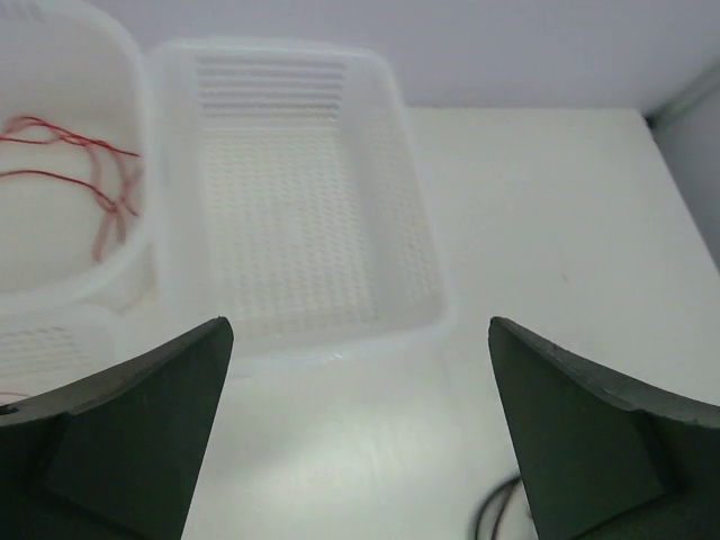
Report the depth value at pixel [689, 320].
62.2cm from the camera.
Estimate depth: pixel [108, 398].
The depth is 8.2cm.
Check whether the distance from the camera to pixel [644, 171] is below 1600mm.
Yep.
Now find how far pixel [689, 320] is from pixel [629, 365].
It's about 14.6cm.
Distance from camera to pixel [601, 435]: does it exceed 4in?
Nope.
